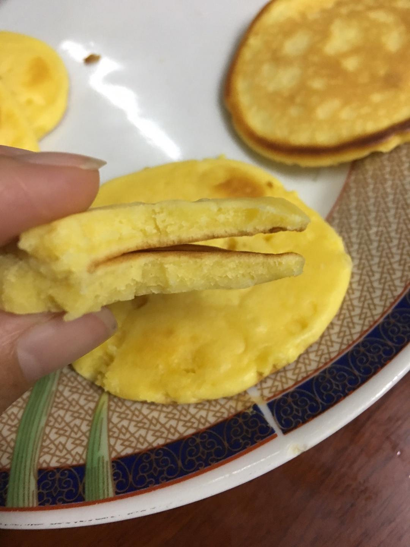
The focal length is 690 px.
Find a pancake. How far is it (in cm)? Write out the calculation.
Location: (152, 230)
Edges: (21, 247), (296, 207)
Apparent size = √((296 − 21)² + (247 − 207)²) = 278 px
Physical size ≈ 5.3 cm
Depth = focal length × physical size / apparent size = 690 × 5.3 / 278 = 13.2 cm
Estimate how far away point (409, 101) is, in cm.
18.9
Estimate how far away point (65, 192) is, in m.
0.14
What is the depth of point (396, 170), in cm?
19.0
